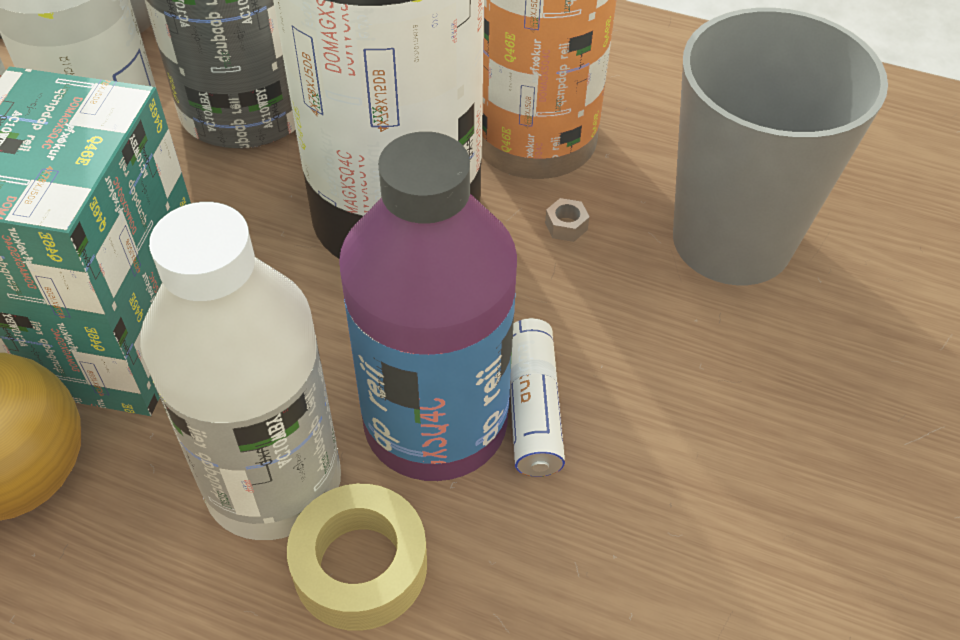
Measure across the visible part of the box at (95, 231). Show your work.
Actual span ~ 14.2 cm
Endpoints: (95, 79), (95, 405)
Apparent span = 405 - 79 = 326 px
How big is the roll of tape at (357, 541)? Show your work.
Actual span ~ 5.6 cm
Endpoints: (357, 484), (357, 630)
Apparent span = 630 - 484 = 146 px
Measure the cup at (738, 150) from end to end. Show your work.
Actual span ~ 12.6 cm
Endpoints: (678, 252), (818, 16)
Apparent span = sqrt((818 - 678)**2 + (252 - 16)**2) = 274 px
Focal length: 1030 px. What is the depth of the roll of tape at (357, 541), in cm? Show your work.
Distance from the camera = focal length * actual span / apparent span = 1030 * 5.6 / 146 = 39.5 cm
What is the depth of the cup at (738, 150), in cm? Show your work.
Distance from the camera = focal length * actual span / apparent span = 1030 * 12.6 / 274 = 47.4 cm
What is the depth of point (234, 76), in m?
0.516
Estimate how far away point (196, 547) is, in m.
0.417
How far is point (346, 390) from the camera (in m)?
0.465
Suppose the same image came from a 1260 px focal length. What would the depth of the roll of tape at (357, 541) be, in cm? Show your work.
Distance from the camera = focal length * actual span / apparent span = 1260 * 5.6 / 146 = 48.3 cm
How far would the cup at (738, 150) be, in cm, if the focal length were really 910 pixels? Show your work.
Distance from the camera = focal length * actual span / apparent span = 910 * 12.6 / 274 = 41.8 cm
